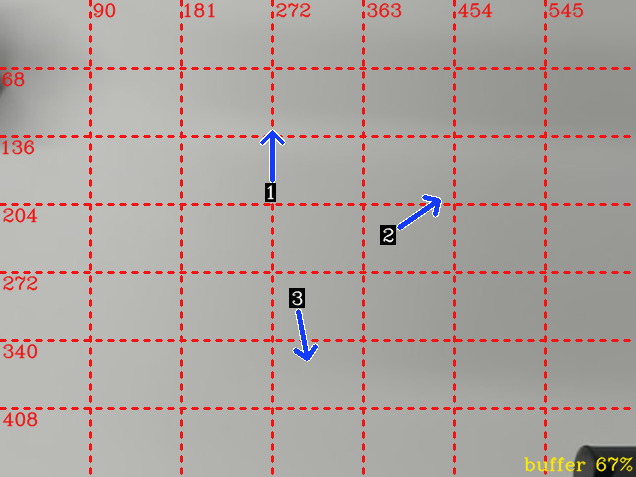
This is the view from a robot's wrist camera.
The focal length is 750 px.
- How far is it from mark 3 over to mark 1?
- It comes to 0.14 m.
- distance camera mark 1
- That's 0.44 m.
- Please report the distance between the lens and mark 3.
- The camera is 0.47 m from mark 3.
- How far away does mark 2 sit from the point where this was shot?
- I'd say 0.46 m.
